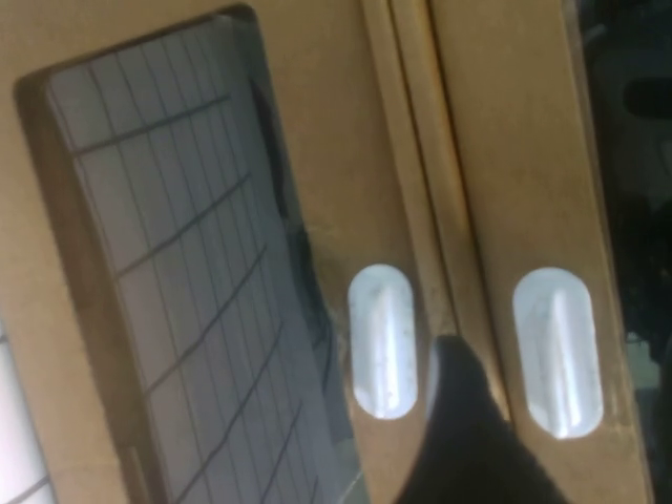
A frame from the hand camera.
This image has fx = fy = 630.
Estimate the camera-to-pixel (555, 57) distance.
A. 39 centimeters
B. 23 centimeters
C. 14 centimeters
C.
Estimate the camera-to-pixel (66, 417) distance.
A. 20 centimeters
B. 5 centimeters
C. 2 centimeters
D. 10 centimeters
A.
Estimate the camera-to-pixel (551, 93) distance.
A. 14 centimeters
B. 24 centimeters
A.
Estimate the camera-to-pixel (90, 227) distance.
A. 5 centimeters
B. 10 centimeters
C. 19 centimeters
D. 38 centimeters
C.
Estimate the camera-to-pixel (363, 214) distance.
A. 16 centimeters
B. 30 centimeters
A.
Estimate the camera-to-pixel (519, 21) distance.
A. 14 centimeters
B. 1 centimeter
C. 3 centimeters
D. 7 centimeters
A.
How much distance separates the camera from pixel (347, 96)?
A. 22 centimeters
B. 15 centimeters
B.
